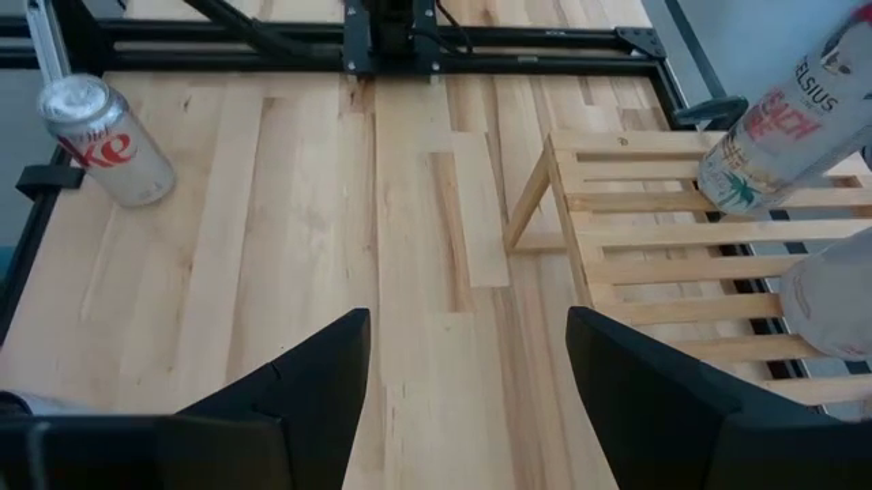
Shove the silver-and-red can seen at (96, 127) away from the white can seen at (804, 128): does it go right or left in this picture?

left

An arrow drawn on the photo from the white can seen at (804, 128) to the silver-and-red can seen at (96, 127) points which way horizontally, left or right?

left

If the gripper always grabs whichever remaining object is closest to the camera, would it grab the white can seen at (804, 128) earlier than the silver-and-red can seen at (96, 127)?

yes

Would a depth camera at this viewpoint give the silver-and-red can seen at (96, 127) a lesser depth reading than the white can seen at (804, 128)?

no

